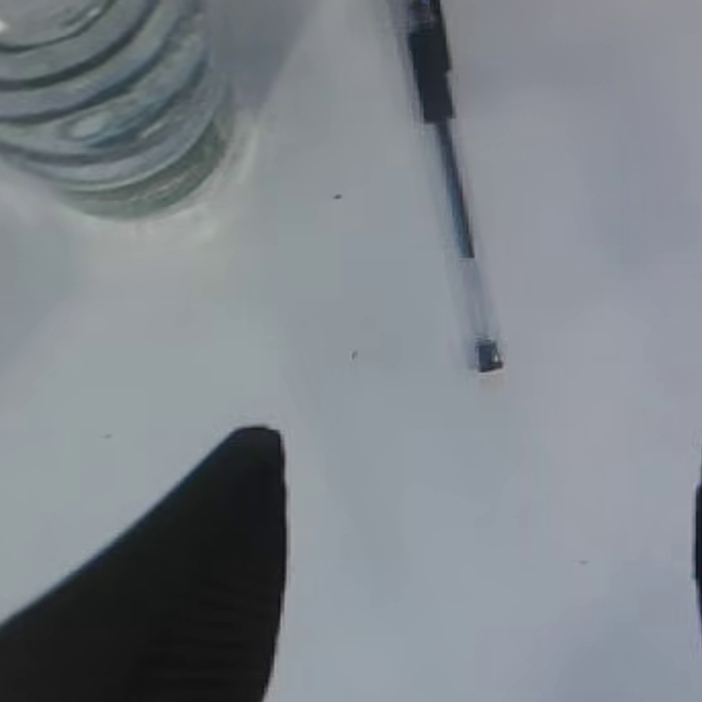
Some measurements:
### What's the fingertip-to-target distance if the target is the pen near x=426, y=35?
23.6 centimeters

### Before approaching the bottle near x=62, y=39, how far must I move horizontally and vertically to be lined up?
Left by 7.3 centimeters / up by 4.1 centimeters

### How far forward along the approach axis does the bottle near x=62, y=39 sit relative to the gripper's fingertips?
7.2 centimeters

